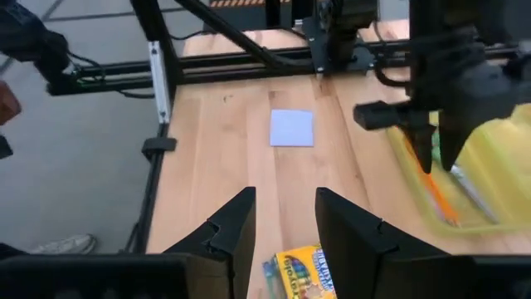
**How far away along the pointing direction is the pale blue notepad located at (292, 129) from the gripper fingertips in mm? No need to be exact.**
about 386 mm

**What's the distance to the box located at (303, 272) from the camera position in mm? No need to be exact.**
about 338 mm

**What is the lateral distance, with direction, from the gripper tips to the box located at (303, 272) in mm? No need to be exact.**
right: 39 mm

**Which way is the pale blue notepad located at (292, 129) from the fingertips, left or right, and how far in mm? No need to be exact.**
right: 42 mm

**wrist camera vertical offset from the tool axis to the box located at (303, 272)
(in mm) No need to be exact.**
down: 206 mm

